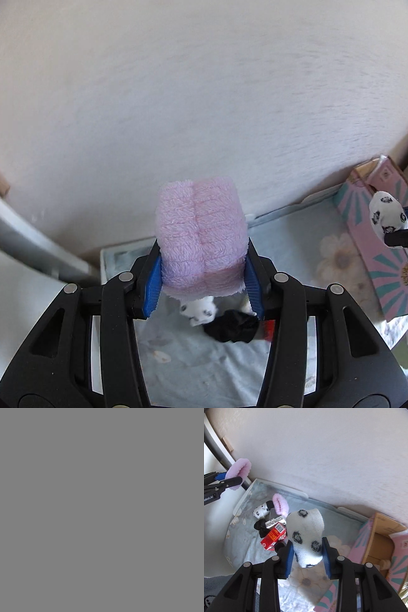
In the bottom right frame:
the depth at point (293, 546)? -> 10.6 cm.
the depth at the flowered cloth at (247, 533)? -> 30.1 cm.
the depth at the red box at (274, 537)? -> 25.4 cm.
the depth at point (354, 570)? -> 6.2 cm.
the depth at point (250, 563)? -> 6.3 cm.
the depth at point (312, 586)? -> 22.2 cm.
